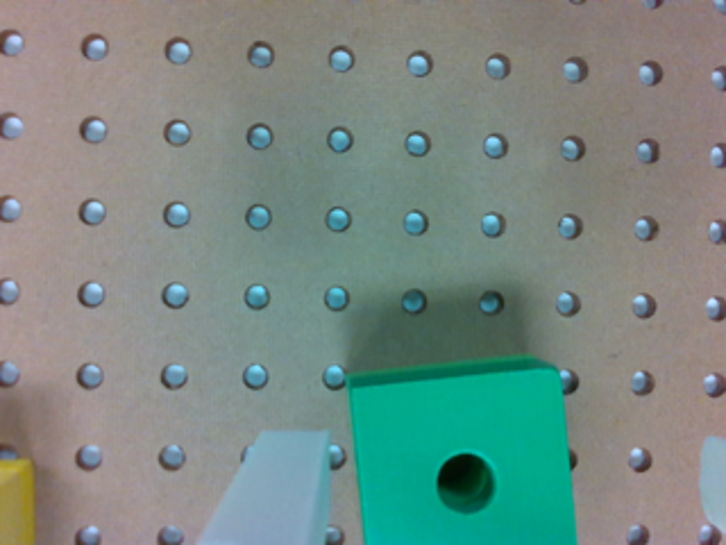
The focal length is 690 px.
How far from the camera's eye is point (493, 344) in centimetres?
22.6

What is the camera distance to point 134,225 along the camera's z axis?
0.217 meters

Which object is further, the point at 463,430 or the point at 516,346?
the point at 516,346

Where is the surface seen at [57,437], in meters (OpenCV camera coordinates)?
(-0.095, 0.051, 0.217)

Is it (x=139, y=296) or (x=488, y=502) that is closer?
(x=488, y=502)

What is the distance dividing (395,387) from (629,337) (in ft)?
0.286

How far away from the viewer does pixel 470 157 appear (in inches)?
8.86

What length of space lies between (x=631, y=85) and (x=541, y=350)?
92 millimetres

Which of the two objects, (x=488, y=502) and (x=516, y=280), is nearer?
(x=488, y=502)

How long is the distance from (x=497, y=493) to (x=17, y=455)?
146 millimetres

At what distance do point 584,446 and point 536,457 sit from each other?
4.1cm

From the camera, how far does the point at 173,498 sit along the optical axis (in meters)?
0.220

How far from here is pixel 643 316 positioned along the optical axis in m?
0.231

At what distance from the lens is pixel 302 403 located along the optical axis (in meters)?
0.222

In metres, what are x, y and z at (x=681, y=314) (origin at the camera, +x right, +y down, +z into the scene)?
(0.105, 0.014, 0.232)

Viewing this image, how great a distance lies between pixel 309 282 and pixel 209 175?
0.046 meters

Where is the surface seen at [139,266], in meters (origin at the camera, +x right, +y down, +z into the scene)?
(-0.070, -0.001, 0.218)

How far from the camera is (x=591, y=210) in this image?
22.9 cm

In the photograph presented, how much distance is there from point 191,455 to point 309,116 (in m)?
0.113

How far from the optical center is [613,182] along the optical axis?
0.229m

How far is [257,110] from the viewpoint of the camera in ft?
0.721
